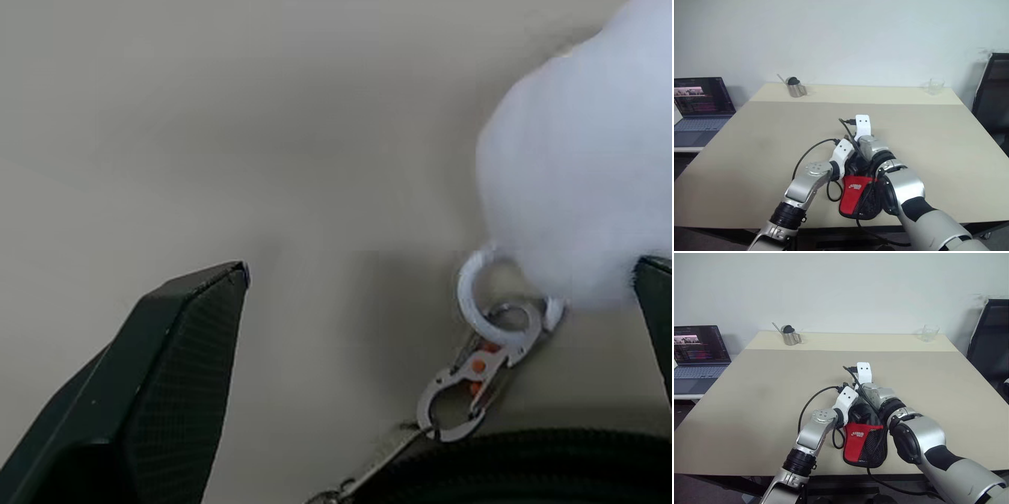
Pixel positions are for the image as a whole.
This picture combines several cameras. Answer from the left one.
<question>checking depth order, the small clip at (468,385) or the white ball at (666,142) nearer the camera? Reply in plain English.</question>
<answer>Of the small clip at (468,385) and the white ball at (666,142), the camera is closer to the white ball.</answer>
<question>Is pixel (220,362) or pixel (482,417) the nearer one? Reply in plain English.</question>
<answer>In this photo, of pixel (220,362) and pixel (482,417), the one closer to the camera is pixel (220,362).</answer>
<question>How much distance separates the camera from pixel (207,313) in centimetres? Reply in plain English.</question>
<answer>The range from the camera to pixel (207,313) is 8.6 cm.</answer>
